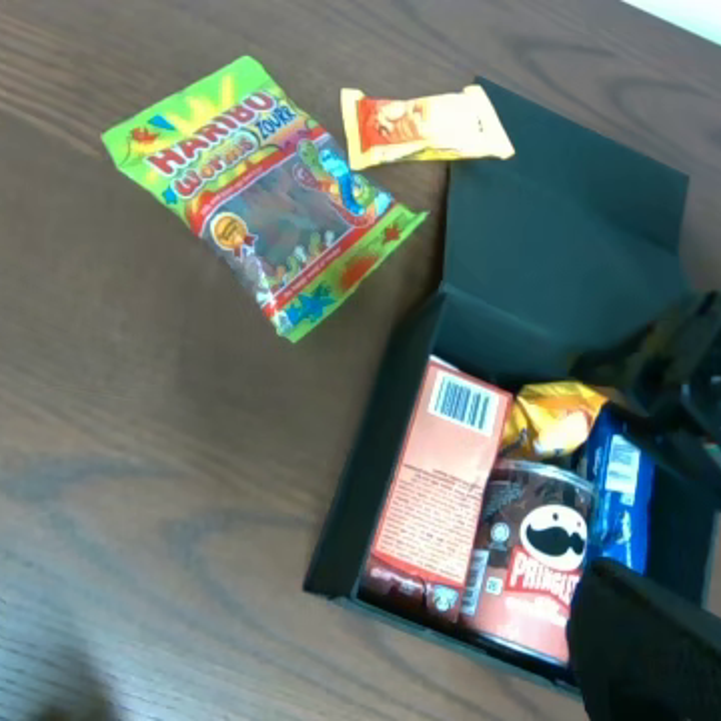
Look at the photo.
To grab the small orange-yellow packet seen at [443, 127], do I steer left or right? Right
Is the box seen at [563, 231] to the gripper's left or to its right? Right
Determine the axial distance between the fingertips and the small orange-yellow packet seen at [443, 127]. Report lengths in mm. 428mm
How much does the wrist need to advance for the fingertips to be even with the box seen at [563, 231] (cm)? 38.6cm
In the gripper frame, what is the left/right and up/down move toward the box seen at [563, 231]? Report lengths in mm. 211mm right / 48mm down
